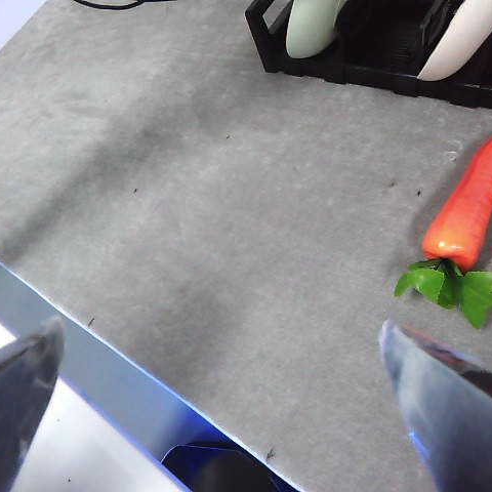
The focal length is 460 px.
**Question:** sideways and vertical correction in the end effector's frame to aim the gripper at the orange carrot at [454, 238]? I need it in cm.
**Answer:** right 16.5, down 4.4

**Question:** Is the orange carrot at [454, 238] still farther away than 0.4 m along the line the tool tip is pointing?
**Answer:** no

